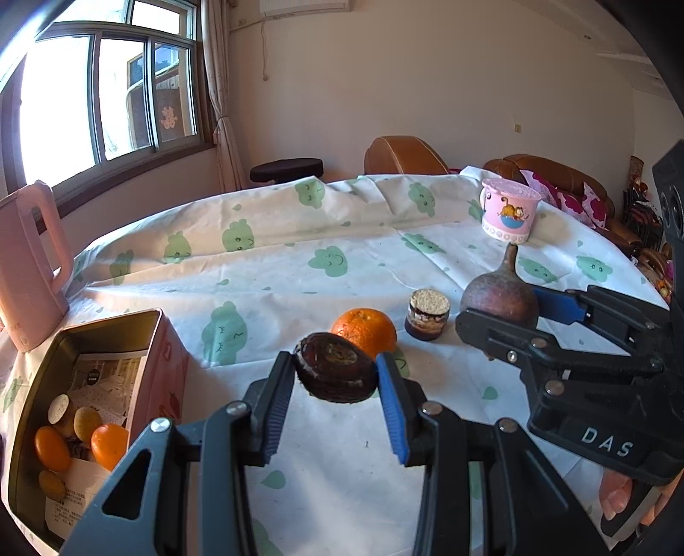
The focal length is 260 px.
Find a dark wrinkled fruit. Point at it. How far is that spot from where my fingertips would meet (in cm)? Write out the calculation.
Where the fingertips would meet: at (334, 360), depth ~ 13.1 cm
Dark wrinkled fruit: at (336, 374), depth ~ 10.6 cm
Forward = object depth - fingertip depth = 10.6 - 13.1 = -2.5 cm
Right of the fingertips ~ 0.1 cm
Down from the fingertips ~ 0.0 cm
Straight-line distance = sqrt(forward**2 + right**2 + down**2) = sqrt((-2.5)**2 + 0.1**2 + 0.0**2) = 2.5 cm
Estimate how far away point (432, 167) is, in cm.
113.1
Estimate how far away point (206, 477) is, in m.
0.05
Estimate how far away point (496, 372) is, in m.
0.16
